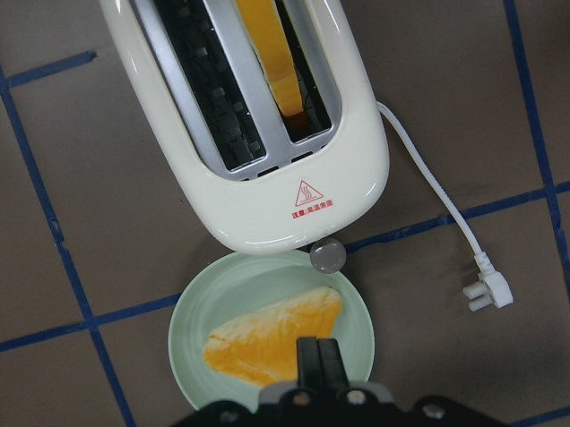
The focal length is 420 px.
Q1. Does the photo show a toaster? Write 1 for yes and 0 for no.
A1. 1

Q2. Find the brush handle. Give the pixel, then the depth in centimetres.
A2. I can't spot any brush handle.

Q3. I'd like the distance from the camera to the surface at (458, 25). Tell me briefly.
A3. Around 38.6 cm.

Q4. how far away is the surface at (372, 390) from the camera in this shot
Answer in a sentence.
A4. The depth is 12.4 cm.

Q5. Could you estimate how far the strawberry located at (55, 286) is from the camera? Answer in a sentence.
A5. There isn't a strawberry in this view.

